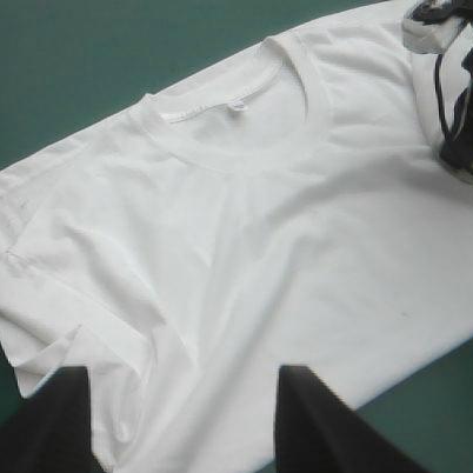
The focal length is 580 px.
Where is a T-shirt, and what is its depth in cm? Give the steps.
Location: (266, 217)
Endpoints: (151, 96), (361, 404)
Size in the image = sqrt((361 - 151)^2 + (404 - 96)^2) = 373 px
Physical size ≈ 32.4 cm
Depth = focal length * physical size / size in the image = 580 * 32.4 / 373 = 50.4 cm
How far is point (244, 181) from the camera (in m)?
0.50
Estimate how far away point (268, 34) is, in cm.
58.3
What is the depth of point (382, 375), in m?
0.43
